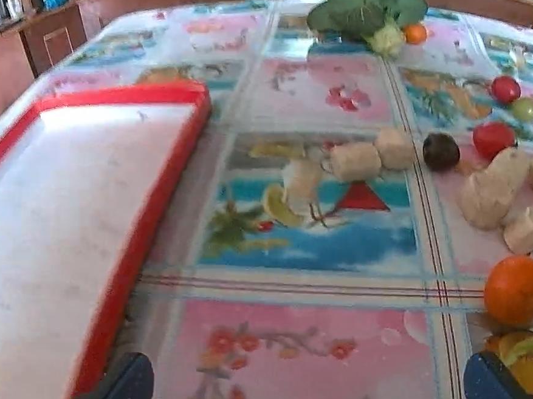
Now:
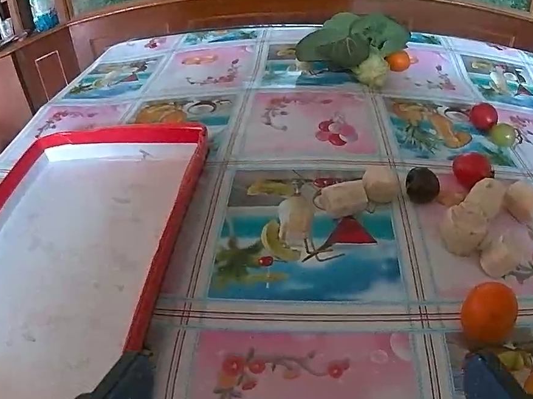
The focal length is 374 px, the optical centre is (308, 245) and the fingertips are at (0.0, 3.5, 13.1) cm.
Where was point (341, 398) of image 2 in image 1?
[345, 383]
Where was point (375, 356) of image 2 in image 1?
[385, 336]
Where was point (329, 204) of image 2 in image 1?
[338, 167]
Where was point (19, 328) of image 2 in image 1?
out of view
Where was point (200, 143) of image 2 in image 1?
[200, 103]
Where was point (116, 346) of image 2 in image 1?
[93, 316]
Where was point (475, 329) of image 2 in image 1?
[500, 308]
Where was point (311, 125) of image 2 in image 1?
[321, 90]
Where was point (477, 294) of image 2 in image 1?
[503, 270]
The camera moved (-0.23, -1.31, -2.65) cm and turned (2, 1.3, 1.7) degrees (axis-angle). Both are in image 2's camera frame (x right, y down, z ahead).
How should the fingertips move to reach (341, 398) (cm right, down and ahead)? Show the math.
Match in image 1: (345, 383)
Lens distortion: small
Without the rotation = (345, 383) rotated by (-2, -1.3, -1.7) degrees = (341, 397)
Shift in y = 397 - 398 = -1 px, too small to triangulate
Depth ≈ 18.3 cm
Right of the camera ≈ 1.7 cm
Down from the camera ≈ 7.9 cm
Offset = (right, down, depth) - fingertips = (1.7, 7.9, 18.3) - (0.0, 3.5, 13.1) = (1.7, 4.4, 5.2) cm
Would closing now pinch that exact spot? no
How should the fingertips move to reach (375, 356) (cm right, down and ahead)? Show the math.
Match in image 1: (385, 336)
Lens distortion: small
Without the rotation = (385, 336) rotated by (-2, -1.3, -1.7) degrees = (380, 347)
Shift in y = 347 - 356 = -9 px, too small to triangulate
Depth ≈ 19.8 cm
Right of the camera ≈ 3.7 cm
Down from the camera ≈ 6.1 cm
Offset = (right, down, depth) - fingertips = (3.7, 6.1, 19.8) - (0.0, 3.5, 13.1) = (3.7, 2.6, 6.7) cm
Would closing now pinch that exact spot? no
